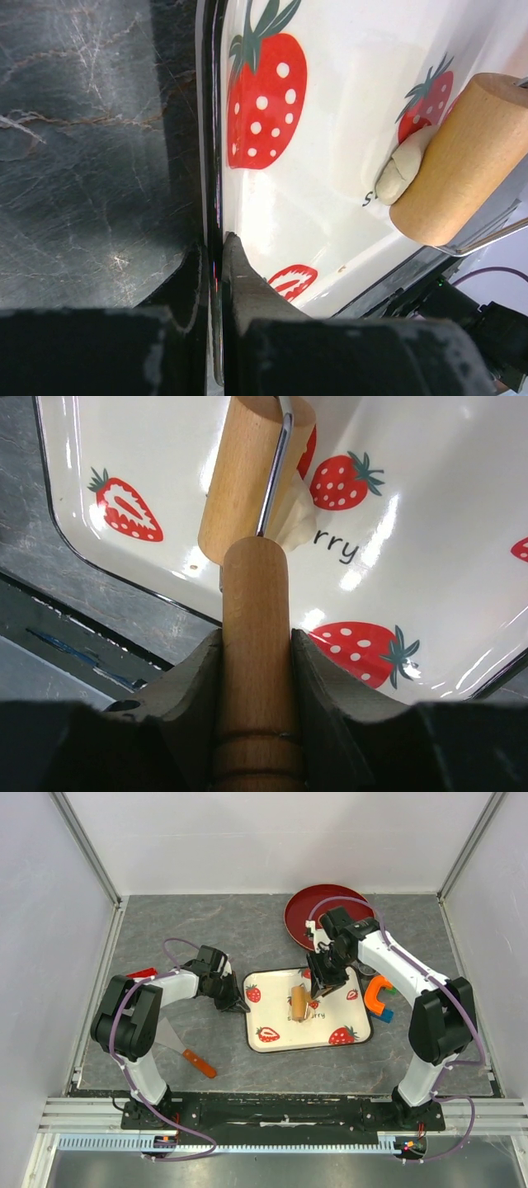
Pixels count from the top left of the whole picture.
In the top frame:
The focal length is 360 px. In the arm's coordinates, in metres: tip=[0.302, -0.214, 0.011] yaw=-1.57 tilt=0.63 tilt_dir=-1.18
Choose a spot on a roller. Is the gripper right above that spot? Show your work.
Roller: pixel (473, 156)
Spot straight below the gripper: (210, 236)
Error right in the image ≈ 0.132 m
Error up in the image ≈ 0.014 m
Image right, in the arm's axes = (cos(yaw), sin(yaw)) = (cos(-1.57), sin(-1.57)) = (0.001, -1.000)
Image up, in the arm's axes = (-sin(yaw), cos(yaw)) = (1.000, 0.001)
Move = error right × image right + error up × image up = 0.132 × (0.001, -1.000) + 0.014 × (1.000, 0.001) = (0.014, -0.132) m
Goal = tip + move = (0.302, -0.214) + (0.014, -0.132) = (0.316, -0.346) m
Length of the move = √(0.014² + (-0.132)²) = 0.133 m
Lined up (within 0.02 m)? 0.133 ≥ 0.02, so no
